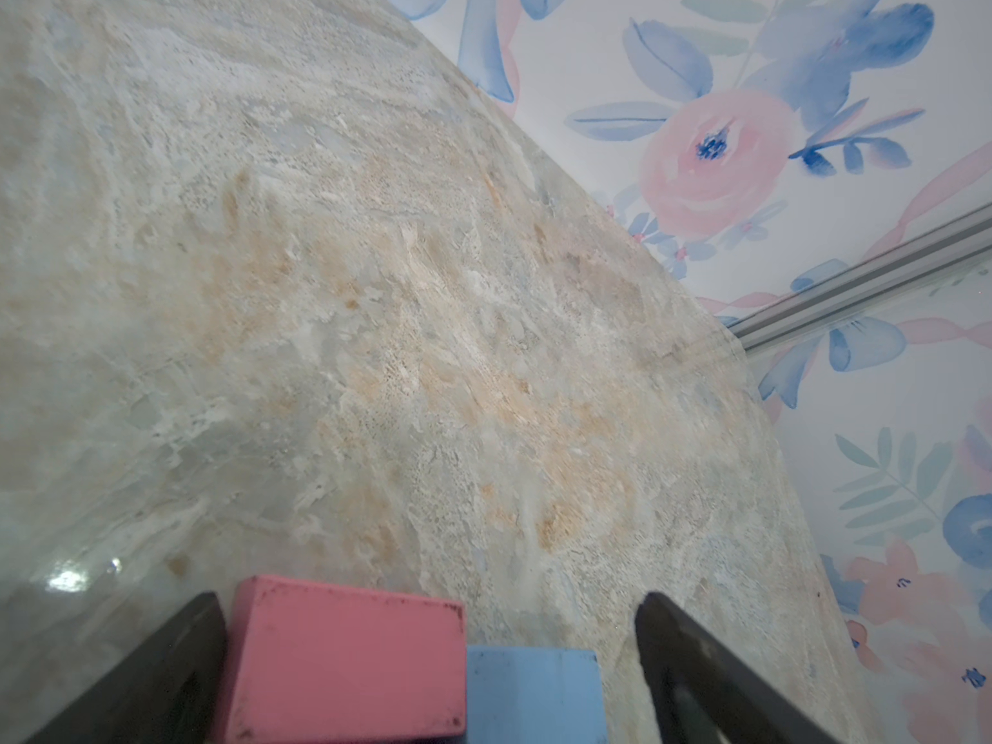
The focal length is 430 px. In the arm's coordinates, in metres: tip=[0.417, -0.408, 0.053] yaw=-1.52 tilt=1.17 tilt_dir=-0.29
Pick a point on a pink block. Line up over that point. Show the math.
Pink block: at (347, 660)
Spot straight below the gripper: (378, 616)
Error right in the image ≈ -0.007 m
Error up in the image ≈ -0.009 m
Image right, in the arm's axes = (cos(yaw), sin(yaw)) = (cos(-1.52), sin(-1.52)) = (0.051, -0.999)
Image up, in the arm's axes = (-sin(yaw), cos(yaw)) = (0.999, 0.051)
Move = error right × image right + error up × image up = -0.007 × (0.051, -0.999) + (-0.009) × (0.999, 0.051) = (-0.009, 0.007) m
Goal = tip + move = (0.417, -0.408) + (-0.009, 0.007) = (0.408, -0.401) m
Distance to move = √((-0.009)² + 0.007²) = 0.011 m
Lined up before the move (within 0.02 m)? 0.011 < 0.02, so yes
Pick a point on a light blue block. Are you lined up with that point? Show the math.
Light blue block: at (533, 694)
Spot straight below the gripper: (378, 616)
Error right in the image ≈ 0.055 m
Error up in the image ≈ -0.017 m
Image right, in the arm's axes = (cos(yaw), sin(yaw)) = (cos(-1.52), sin(-1.52)) = (0.051, -0.999)
Image up, in the arm's axes = (-sin(yaw), cos(yaw)) = (0.999, 0.051)
Move = error right × image right + error up × image up = 0.055 × (0.051, -0.999) + (-0.017) × (0.999, 0.051) = (-0.014, -0.056) m
Goal = tip + move = (0.417, -0.408) + (-0.014, -0.056) = (0.403, -0.464) m
Distance to move = √((-0.014)² + (-0.056)²) = 0.058 m
Lined up (within 0.02 m)? 0.058 ≥ 0.02, so no
